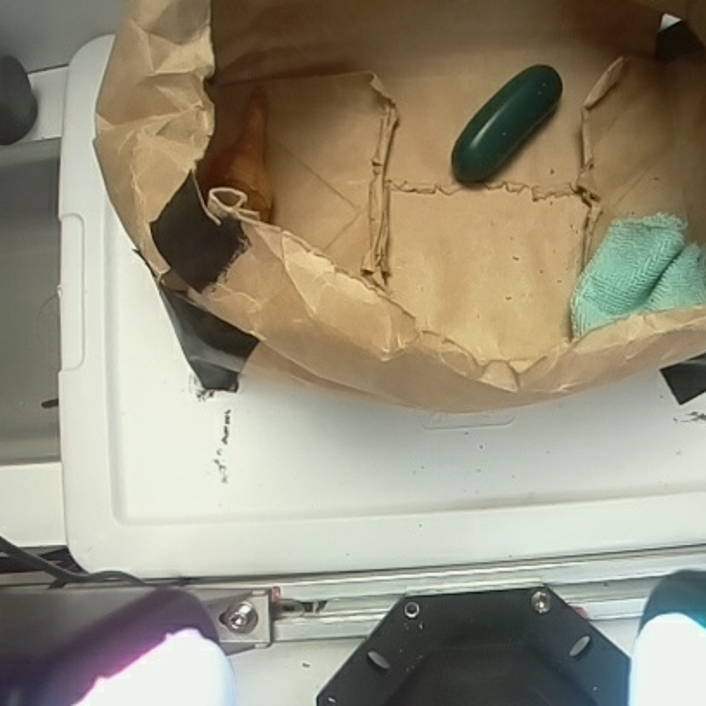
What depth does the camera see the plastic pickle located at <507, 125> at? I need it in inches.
It's about 10.8 in away.
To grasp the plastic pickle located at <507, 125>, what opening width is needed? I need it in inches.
Just about 1.1 in.
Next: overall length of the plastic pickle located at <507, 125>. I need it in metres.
Best guess, 0.073 m.
